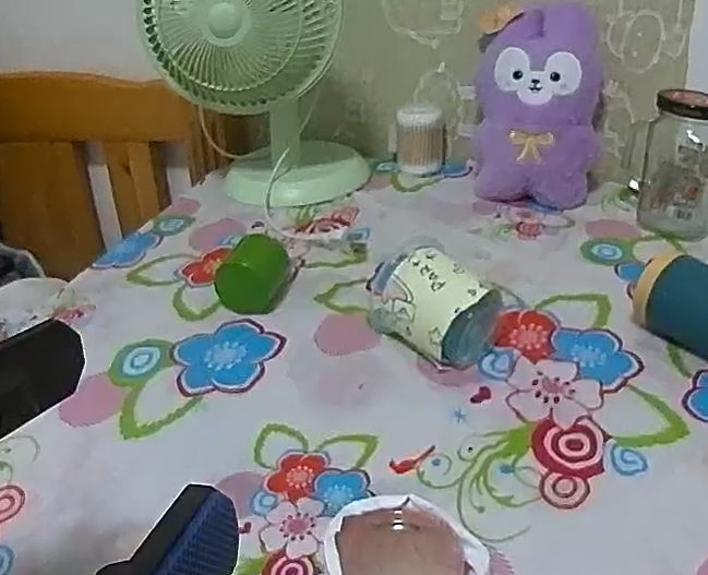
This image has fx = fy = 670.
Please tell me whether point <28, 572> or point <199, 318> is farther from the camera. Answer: Point <199, 318> is farther.
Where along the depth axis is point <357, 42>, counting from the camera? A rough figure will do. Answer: 31 in, roughly.
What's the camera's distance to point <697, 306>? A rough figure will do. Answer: That's 17 in.
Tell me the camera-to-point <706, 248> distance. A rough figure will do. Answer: Depth: 24 in.
